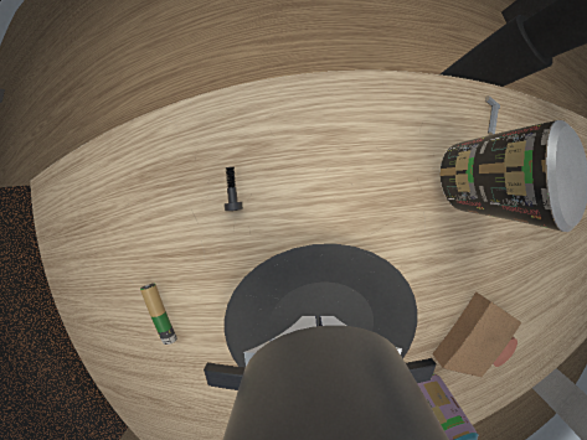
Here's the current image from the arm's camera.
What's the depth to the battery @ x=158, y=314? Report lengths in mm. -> 193 millimeters.
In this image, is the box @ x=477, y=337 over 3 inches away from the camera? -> Yes.
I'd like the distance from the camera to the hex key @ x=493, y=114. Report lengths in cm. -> 16.3 centimeters.
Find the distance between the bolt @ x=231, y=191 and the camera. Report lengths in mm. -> 179 millimeters.
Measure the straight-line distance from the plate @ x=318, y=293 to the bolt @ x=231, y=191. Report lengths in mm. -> 112 millimeters.
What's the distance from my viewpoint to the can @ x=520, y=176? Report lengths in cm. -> 8.5 centimeters.
